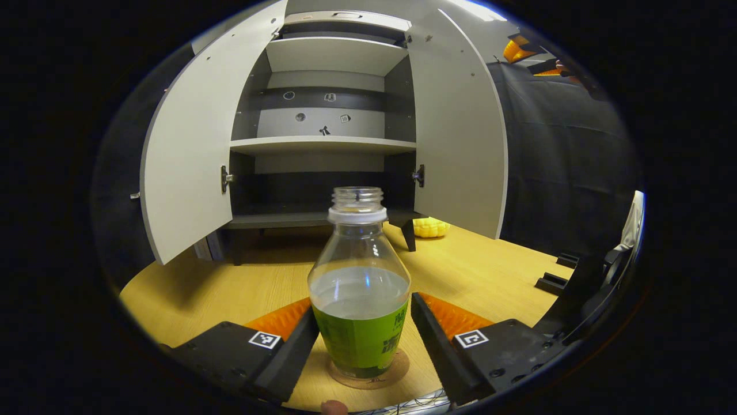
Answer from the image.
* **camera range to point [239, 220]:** 0.359 m
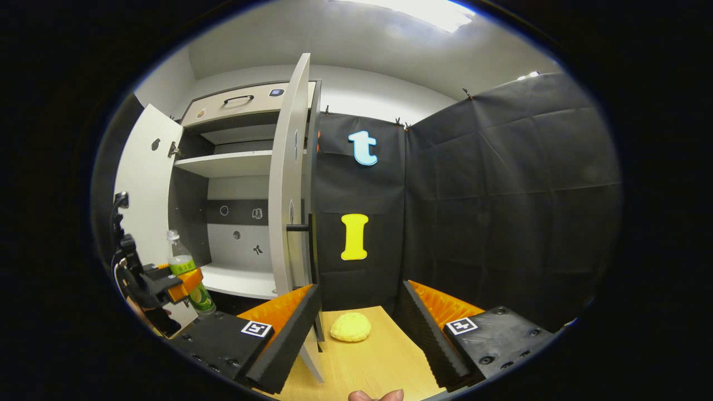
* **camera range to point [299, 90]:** 0.224 m
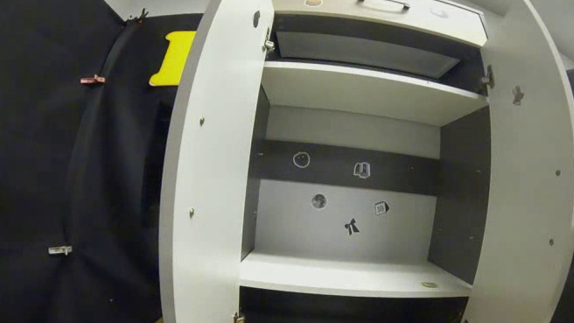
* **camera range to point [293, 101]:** 0.740 m
